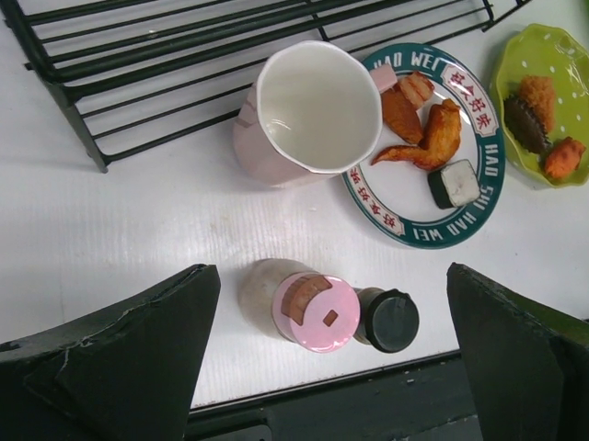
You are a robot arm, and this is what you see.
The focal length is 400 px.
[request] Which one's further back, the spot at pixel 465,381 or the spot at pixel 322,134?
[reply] Farther: the spot at pixel 465,381
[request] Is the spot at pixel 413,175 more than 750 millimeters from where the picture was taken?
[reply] no
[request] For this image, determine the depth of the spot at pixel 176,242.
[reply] Looks like 316 millimeters.
